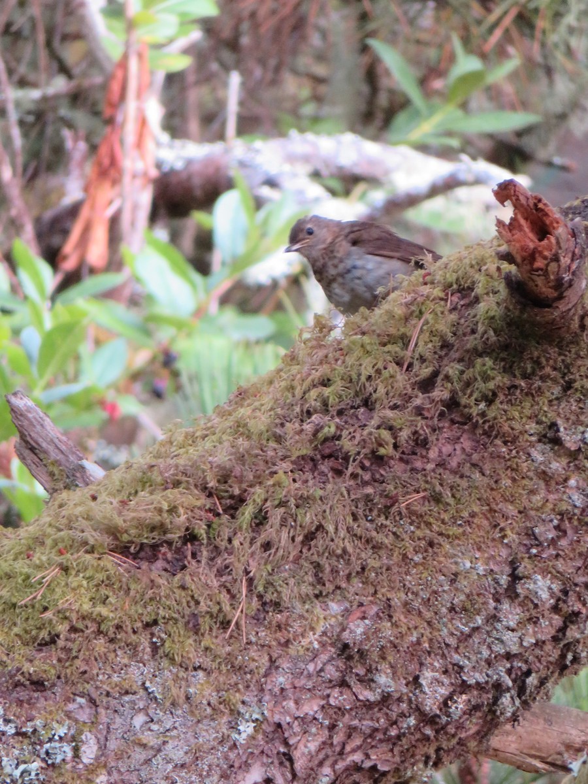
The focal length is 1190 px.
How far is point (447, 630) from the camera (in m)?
0.752
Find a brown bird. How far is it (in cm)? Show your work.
Position in the image: (355, 259)
Edges: (289, 243), (440, 257)
Size in pixels = √((440 - 289)² + (257 - 243)²) = 152 px
Actual size ≈ 14.3 cm
Distance from the camera = focal length · actual size / size in pixels = 1190 · 14.3 / 152 = 112.0 cm
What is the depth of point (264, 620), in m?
0.752
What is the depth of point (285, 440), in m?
0.796
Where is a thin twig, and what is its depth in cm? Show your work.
Position in the image: (232, 106)
Edges: (228, 144), (235, 70)
Size in pixels = √((235 - 228)² + (144 - 70)²) = 74 px
Actual size ≈ 9.5 cm
Distance from the camera = focal length · actual size / size in pixels = 1190 · 9.5 / 74 = 152.8 cm
